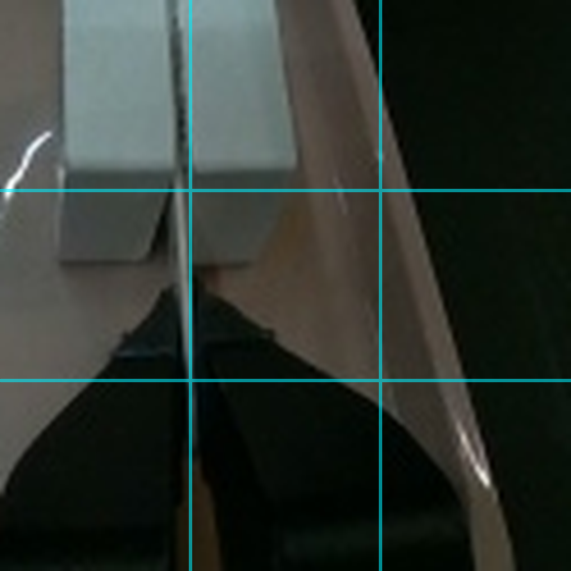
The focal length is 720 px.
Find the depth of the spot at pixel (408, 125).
The spot at pixel (408, 125) has a depth from the camera of 19.9 cm.
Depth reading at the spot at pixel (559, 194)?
From the lens, the spot at pixel (559, 194) is about 20.6 cm away.
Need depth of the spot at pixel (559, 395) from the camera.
The spot at pixel (559, 395) appears at a camera distance of 18.8 cm.
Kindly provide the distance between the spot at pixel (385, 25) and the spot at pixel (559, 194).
distance from the spot at pixel (385, 25) to the spot at pixel (559, 194) is roughly 5.8 cm
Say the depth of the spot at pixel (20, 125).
The z-distance from the camera to the spot at pixel (20, 125) is 16.2 cm.
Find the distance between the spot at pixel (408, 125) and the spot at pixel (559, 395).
A straight line from the spot at pixel (408, 125) to the spot at pixel (559, 395) would be 6.3 cm long.
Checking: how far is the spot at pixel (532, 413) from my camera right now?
The depth at the spot at pixel (532, 413) is 18.5 cm.
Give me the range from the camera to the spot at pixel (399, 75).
The spot at pixel (399, 75) lies at roughly 20.3 cm from the camera.
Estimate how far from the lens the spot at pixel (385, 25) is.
Looking through the camera, the spot at pixel (385, 25) is about 20.6 cm away.
